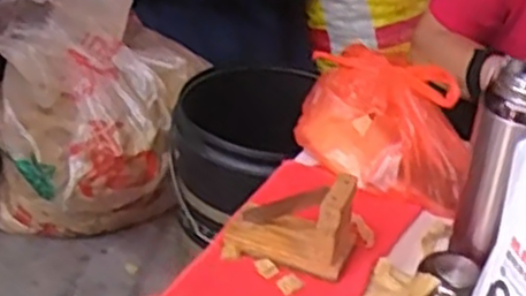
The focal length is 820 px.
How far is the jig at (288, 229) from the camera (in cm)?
74.7
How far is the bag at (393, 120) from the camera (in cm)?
88.5
